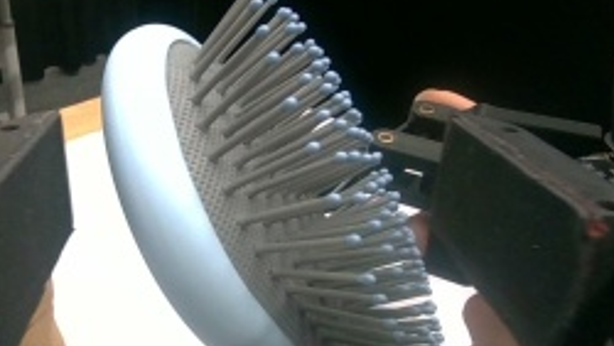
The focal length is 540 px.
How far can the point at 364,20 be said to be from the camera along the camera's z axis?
1319 millimetres

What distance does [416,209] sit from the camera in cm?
16.9

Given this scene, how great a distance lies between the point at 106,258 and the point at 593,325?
0.319 m

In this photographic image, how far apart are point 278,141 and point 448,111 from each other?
0.097 m

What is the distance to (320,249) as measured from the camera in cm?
9.7

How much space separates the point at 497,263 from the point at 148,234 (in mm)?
56

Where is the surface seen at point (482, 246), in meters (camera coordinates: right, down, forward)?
(0.028, 0.012, 0.093)

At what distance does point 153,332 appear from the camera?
0.299 metres

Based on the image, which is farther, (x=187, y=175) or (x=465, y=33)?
(x=465, y=33)

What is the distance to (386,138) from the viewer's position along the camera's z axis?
17.1 cm

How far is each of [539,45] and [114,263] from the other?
39.35 inches

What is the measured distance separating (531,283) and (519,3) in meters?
1.138

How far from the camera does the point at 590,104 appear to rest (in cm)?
108.6

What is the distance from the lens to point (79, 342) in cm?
28.2

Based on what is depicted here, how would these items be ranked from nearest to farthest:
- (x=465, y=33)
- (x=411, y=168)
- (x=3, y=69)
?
(x=411, y=168) → (x=465, y=33) → (x=3, y=69)

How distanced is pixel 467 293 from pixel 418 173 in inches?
9.49

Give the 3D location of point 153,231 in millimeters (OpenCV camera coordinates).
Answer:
(-25, 10, 84)

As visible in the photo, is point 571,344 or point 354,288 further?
point 354,288

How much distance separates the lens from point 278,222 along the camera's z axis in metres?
0.097

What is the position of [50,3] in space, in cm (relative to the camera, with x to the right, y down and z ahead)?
(-103.4, -68.7, 202.8)

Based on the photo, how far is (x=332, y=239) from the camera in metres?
0.095

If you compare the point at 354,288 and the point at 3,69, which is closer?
the point at 354,288

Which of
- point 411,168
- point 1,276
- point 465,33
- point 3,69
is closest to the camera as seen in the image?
point 1,276
